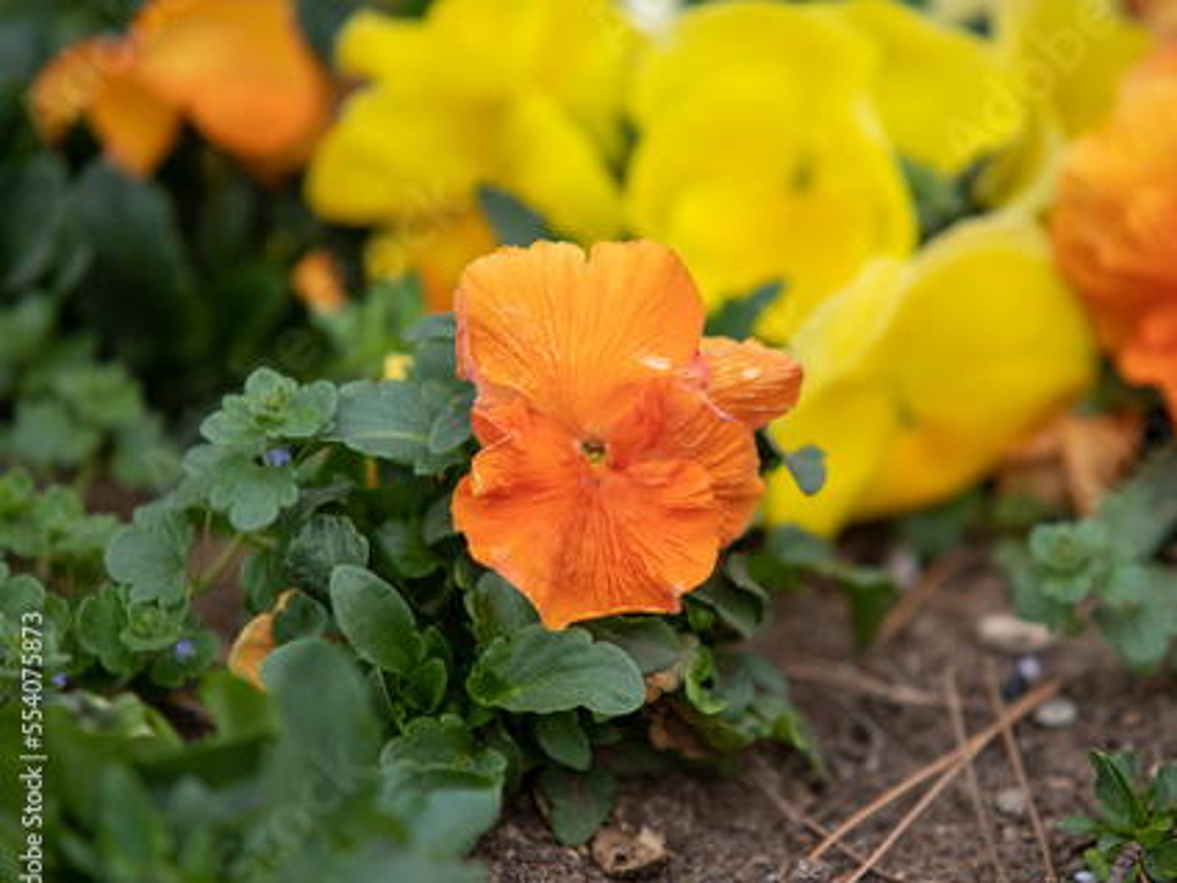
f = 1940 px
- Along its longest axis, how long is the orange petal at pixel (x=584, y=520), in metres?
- 0.041 meters
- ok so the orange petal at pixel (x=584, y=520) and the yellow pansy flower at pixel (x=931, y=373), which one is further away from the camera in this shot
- the yellow pansy flower
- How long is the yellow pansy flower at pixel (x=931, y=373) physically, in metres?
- 0.082 meters
